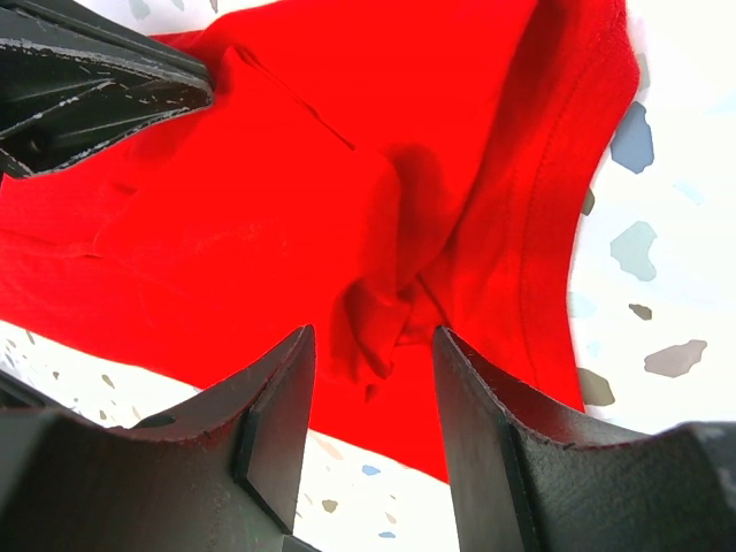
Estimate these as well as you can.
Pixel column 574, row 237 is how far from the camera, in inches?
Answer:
6.5 inches
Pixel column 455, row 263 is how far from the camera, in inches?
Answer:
7.3 inches
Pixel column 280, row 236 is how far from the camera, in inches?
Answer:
7.8 inches
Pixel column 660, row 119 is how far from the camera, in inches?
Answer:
5.5 inches
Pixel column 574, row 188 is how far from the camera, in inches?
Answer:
6.1 inches
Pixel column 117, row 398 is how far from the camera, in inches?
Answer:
16.9 inches
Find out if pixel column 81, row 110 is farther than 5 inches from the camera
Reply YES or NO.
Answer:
YES
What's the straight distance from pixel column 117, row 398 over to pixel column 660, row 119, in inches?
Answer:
18.6 inches
